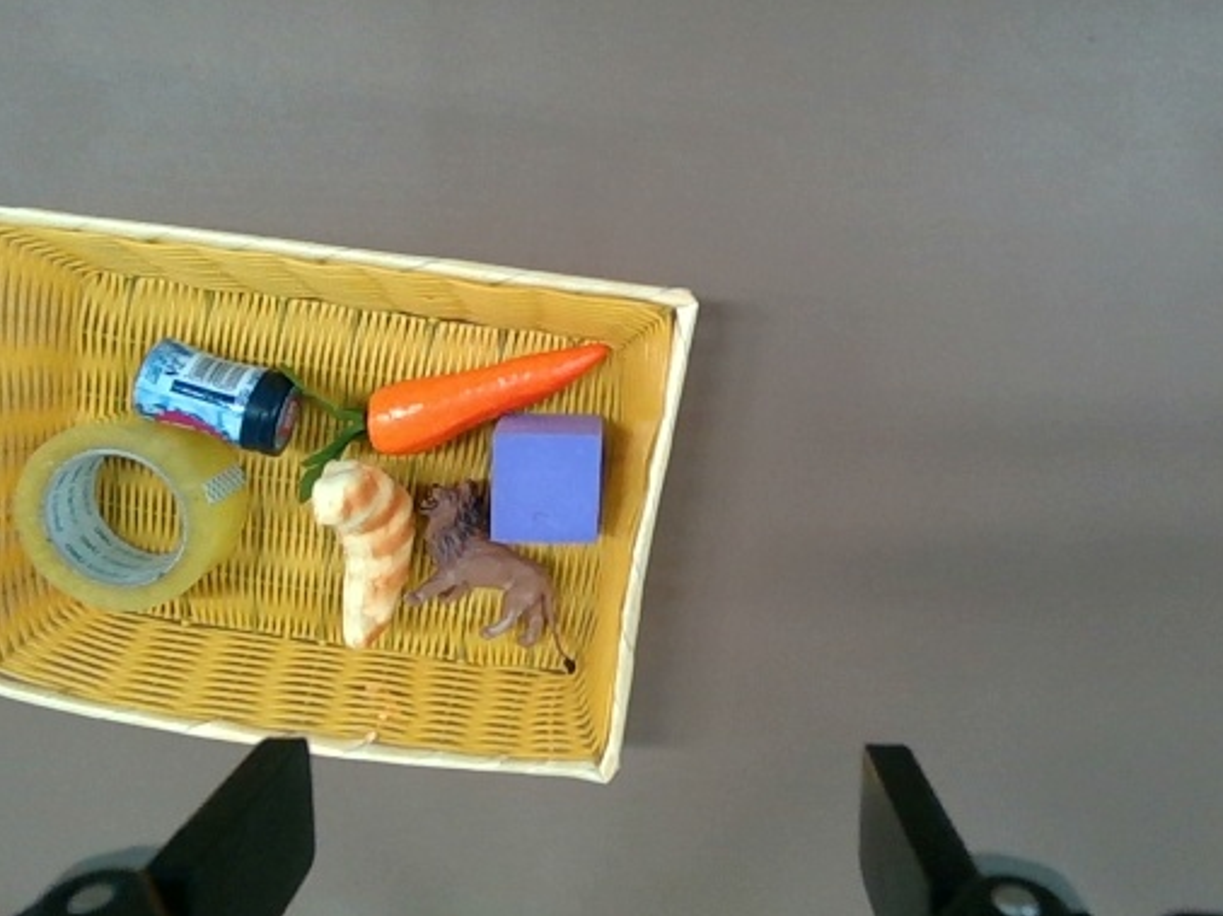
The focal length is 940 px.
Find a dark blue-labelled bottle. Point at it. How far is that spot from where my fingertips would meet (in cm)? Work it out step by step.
Where the fingertips would meet: pixel (596, 764), depth ≈ 16.4 cm
Dark blue-labelled bottle: pixel (216, 397), depth ≈ 51.7 cm
Ahead = object depth − fingertip depth = 51.7 − 16.4 = 35.3 cm
Right of the fingertips ≈ -23.4 cm
Down from the fingertips ≈ -7.5 cm
Distance = √(ahead² + right² + down²) = √(35.3² + (-23.4)² + (-7.5)²) = 43.0 cm
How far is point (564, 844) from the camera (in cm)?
63.2
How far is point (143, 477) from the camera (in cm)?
57.3
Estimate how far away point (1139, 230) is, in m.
0.555
